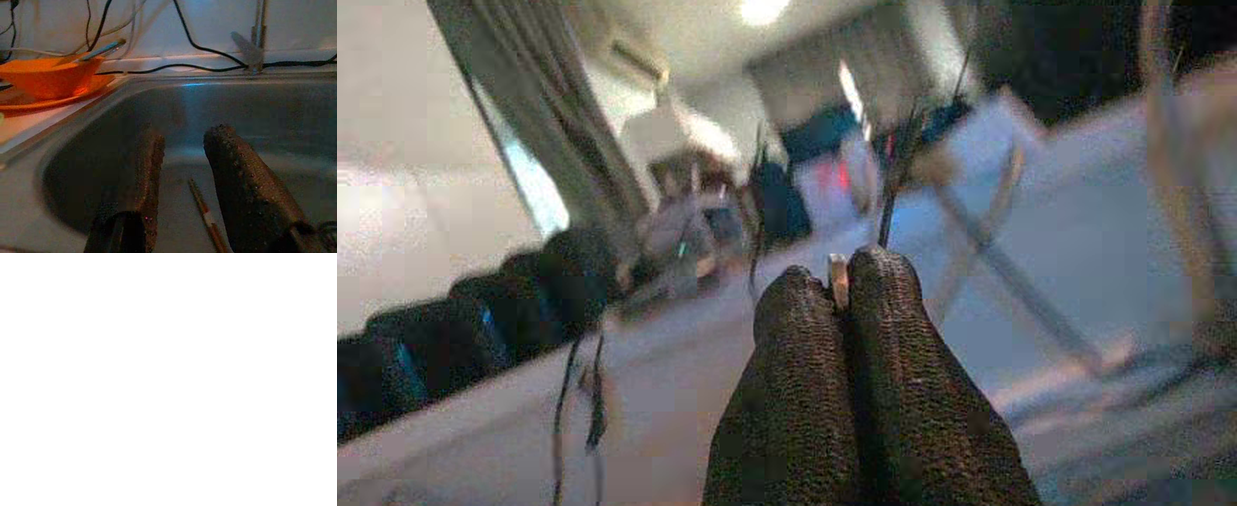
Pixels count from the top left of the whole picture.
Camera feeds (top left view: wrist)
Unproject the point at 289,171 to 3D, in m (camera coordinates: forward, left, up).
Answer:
(0.388, -0.229, -0.089)

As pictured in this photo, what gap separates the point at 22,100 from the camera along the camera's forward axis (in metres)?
0.36

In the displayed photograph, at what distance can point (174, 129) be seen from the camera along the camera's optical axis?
16.90 inches

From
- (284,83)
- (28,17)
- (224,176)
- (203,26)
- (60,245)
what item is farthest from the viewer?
(28,17)

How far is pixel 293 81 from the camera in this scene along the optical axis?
14.43 inches

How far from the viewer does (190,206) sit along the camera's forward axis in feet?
1.13

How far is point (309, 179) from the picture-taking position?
1.220 ft

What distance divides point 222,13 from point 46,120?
1.230 feet

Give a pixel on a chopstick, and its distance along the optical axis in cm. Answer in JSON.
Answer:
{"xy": [212, 228], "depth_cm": 30.3}

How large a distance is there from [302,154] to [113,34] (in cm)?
47.2

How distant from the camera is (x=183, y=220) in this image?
1.063 ft

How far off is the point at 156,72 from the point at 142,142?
1.429 feet

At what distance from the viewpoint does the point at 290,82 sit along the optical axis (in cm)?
36.8

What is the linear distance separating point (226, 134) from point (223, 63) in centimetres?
40.0

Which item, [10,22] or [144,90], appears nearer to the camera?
[144,90]

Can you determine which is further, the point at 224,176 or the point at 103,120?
the point at 103,120

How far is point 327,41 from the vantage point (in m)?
0.41

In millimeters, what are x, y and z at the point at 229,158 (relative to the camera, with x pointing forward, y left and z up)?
(76, -23, -12)
